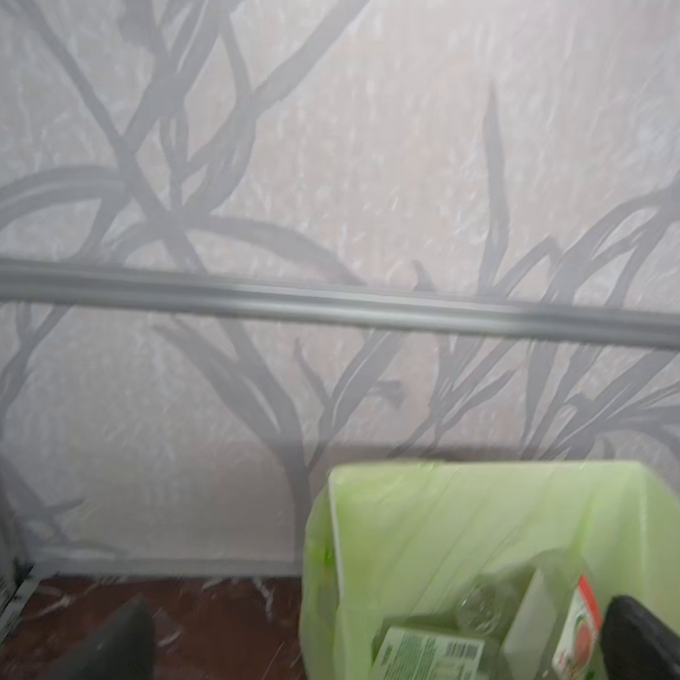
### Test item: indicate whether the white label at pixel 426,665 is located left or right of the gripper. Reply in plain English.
Right, as far as I can tell.

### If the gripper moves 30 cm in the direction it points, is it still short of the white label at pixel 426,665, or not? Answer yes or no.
No.

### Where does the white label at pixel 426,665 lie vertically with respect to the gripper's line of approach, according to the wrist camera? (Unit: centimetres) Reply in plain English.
Roughly 27.5 cm down.

